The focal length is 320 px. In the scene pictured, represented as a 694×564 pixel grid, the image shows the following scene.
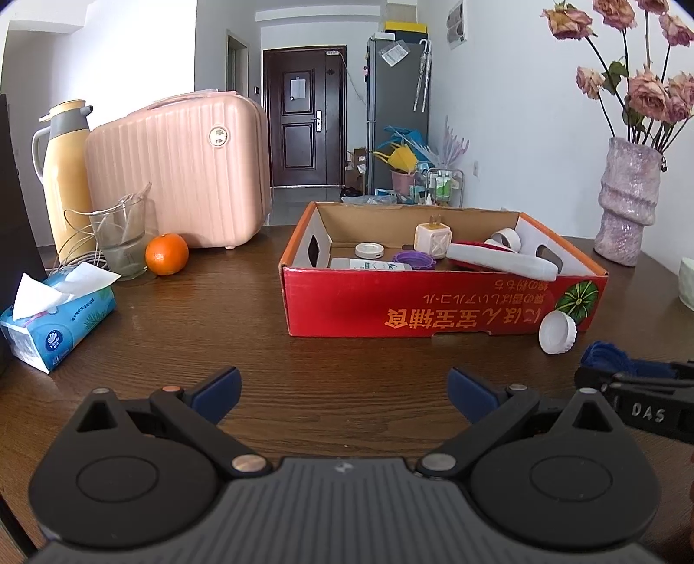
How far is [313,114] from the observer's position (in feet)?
13.844

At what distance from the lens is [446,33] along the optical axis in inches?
73.47

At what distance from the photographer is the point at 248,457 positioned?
61mm

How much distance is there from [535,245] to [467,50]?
6.426ft

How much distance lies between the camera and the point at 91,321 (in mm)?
286

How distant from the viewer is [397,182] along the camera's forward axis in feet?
8.809

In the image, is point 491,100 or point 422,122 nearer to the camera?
point 491,100

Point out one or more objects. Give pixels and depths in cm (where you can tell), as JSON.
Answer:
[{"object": "purple ring", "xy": [412, 260]}, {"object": "small round tin", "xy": [369, 250], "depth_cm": 45.9}, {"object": "tissue pack", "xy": [57, 321]}, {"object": "white lid", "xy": [557, 332], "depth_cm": 25.9}, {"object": "blue cap", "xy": [600, 354], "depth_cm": 19.3}, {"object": "plug adapter", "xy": [431, 239], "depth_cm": 41.9}]

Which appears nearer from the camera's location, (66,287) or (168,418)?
(168,418)

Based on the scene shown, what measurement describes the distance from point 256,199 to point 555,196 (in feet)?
3.609

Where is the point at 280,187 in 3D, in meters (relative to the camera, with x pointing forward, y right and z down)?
(4.710, -0.985, -1.551)

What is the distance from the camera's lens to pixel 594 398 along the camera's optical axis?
0.072 meters

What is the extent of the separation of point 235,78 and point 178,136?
390.1cm

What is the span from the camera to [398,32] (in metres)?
2.357

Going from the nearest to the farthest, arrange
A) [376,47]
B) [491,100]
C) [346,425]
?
1. [346,425]
2. [491,100]
3. [376,47]

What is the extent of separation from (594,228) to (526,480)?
1.099m

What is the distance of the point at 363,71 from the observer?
3.878 metres

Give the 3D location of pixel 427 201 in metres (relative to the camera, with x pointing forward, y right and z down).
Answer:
(1.996, 0.530, -0.565)
